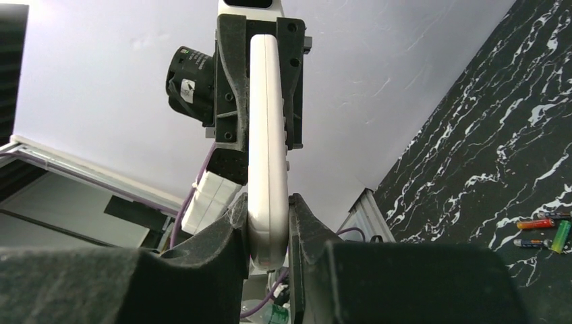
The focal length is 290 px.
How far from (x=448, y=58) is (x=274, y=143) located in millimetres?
743

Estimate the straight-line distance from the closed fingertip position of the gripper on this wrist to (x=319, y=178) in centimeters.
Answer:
70.5

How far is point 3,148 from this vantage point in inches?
28.30

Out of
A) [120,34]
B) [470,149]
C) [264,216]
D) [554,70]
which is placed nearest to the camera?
[264,216]

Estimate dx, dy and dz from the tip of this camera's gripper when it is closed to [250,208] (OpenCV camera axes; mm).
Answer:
(-7, 0, -28)

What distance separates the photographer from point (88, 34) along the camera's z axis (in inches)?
26.11

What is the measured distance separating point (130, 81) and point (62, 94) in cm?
17.9

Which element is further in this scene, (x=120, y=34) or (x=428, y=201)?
(x=120, y=34)

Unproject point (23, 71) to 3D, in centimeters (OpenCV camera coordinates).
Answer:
(-63.0, -22.5, 69.4)

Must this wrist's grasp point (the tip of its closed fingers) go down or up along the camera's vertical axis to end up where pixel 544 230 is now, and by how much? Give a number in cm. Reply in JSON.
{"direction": "down", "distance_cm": 7.3}

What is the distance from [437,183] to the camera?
2.040 ft

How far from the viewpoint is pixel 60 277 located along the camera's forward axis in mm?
31

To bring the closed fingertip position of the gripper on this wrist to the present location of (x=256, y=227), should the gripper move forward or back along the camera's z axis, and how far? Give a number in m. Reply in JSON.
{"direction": "back", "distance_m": 0.032}

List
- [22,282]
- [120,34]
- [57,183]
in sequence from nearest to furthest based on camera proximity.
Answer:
[22,282], [120,34], [57,183]

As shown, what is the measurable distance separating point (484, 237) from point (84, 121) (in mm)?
922

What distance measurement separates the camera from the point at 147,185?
0.838 metres

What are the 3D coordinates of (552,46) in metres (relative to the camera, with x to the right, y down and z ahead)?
(0.466, -0.207, 0.509)

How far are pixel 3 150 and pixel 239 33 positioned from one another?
2.733 ft

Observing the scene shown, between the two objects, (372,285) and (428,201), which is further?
(428,201)

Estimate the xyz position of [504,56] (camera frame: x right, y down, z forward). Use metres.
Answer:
(0.450, -0.225, 0.598)

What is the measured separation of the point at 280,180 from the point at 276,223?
0.059ft

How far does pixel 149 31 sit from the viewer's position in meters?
0.664

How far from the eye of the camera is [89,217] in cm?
298.8

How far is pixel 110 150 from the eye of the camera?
79.0 centimetres

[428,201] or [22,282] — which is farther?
[428,201]

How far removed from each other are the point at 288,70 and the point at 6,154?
85.8cm

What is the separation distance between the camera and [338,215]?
90.6 cm
